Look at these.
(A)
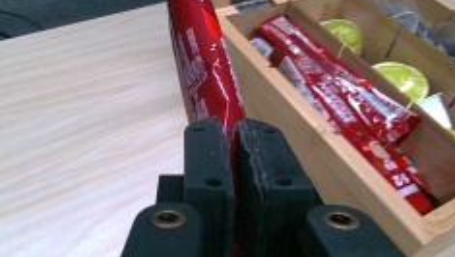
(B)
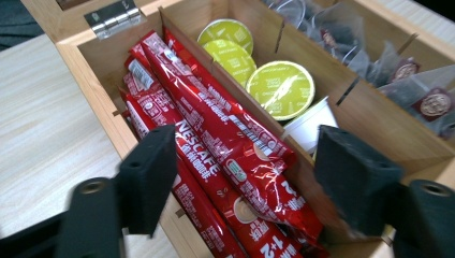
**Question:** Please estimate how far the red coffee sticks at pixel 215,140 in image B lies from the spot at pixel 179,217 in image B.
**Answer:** 1.7 in

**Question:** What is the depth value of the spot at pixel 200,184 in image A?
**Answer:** 3.1 in

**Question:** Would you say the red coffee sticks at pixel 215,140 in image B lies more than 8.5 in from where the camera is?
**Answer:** no

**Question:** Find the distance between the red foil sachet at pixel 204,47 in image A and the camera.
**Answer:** 5.4 in

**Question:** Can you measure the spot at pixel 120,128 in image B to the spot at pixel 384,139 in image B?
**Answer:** 6.9 in

